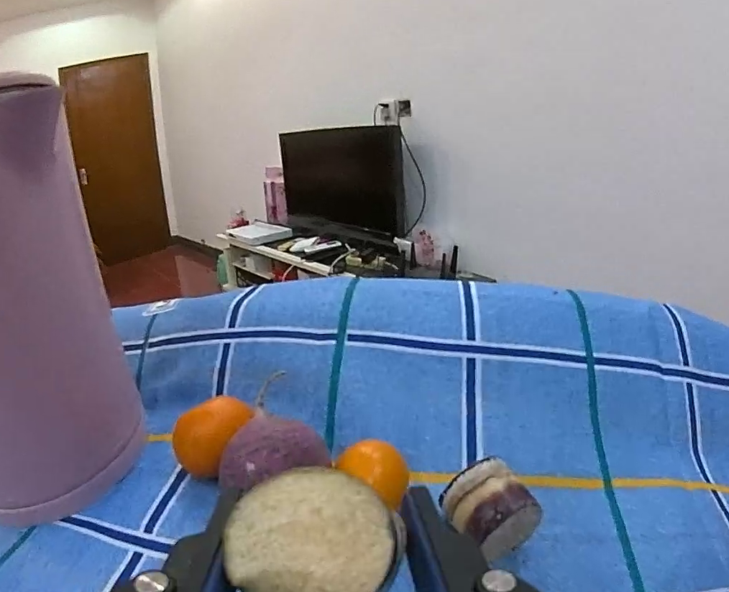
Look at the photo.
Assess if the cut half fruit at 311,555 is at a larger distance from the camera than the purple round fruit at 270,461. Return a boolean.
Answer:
false
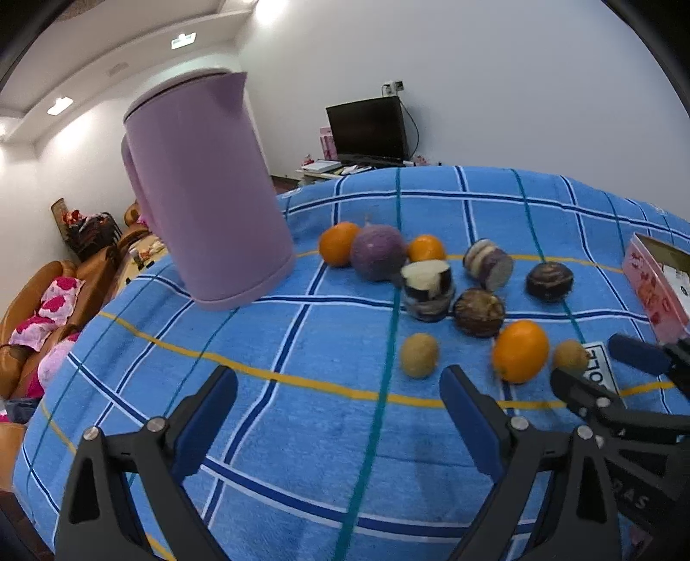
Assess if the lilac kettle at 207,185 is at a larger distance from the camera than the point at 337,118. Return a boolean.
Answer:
false
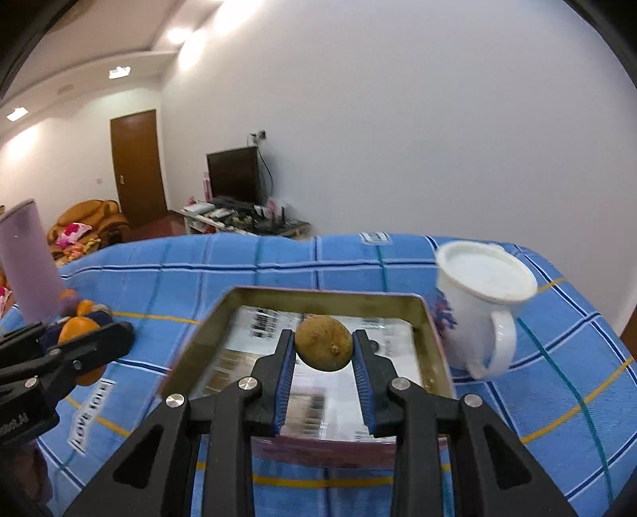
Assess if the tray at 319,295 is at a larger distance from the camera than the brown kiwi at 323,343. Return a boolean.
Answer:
true
